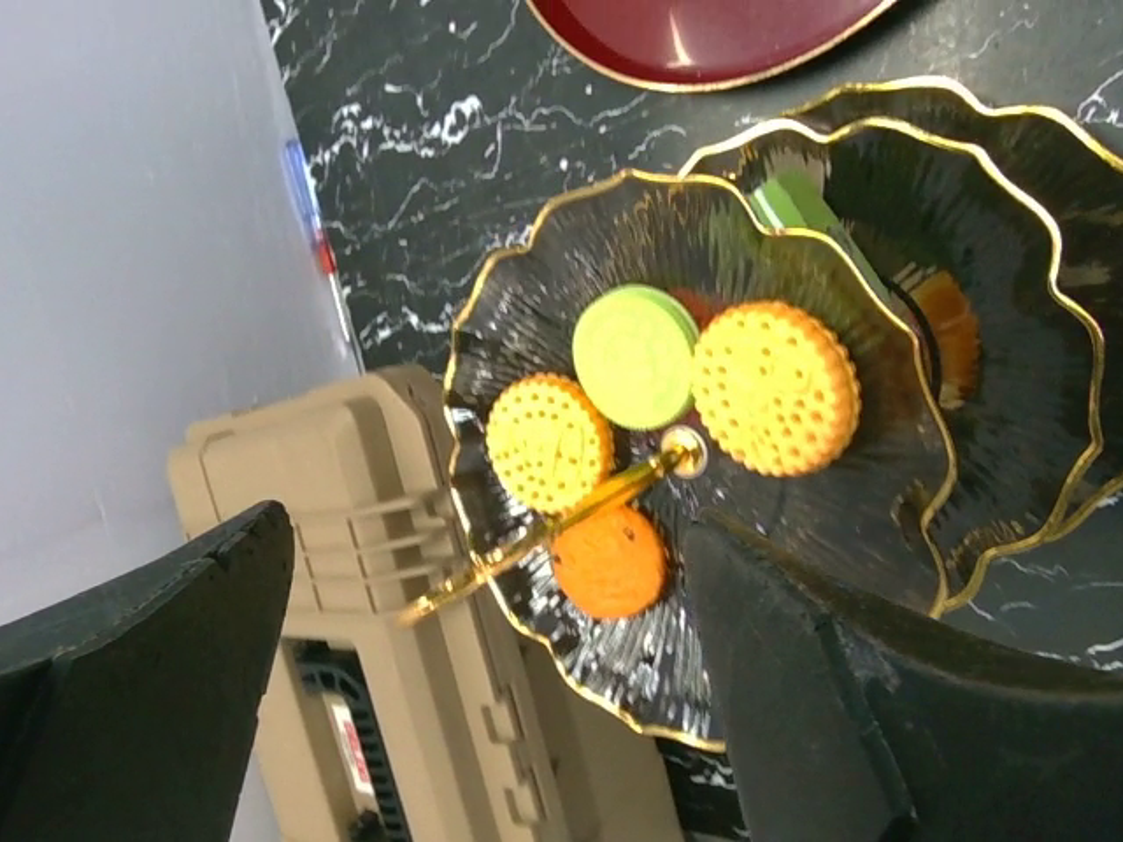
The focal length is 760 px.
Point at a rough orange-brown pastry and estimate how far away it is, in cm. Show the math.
Position in the image: (607, 551)
Edge pixels: (589, 518), (633, 615)
Apparent size = sqrt((633 - 589)^2 + (615 - 518)^2) = 107 px
Real size: about 3.5 cm
Distance from the camera = focal length * real size / apparent size = 760 * 3.5 / 107 = 24.9 cm
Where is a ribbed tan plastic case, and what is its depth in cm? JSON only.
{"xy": [520, 763], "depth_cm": 41.1}
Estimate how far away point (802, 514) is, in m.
0.204
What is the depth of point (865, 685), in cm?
7.7
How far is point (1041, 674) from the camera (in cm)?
7.2
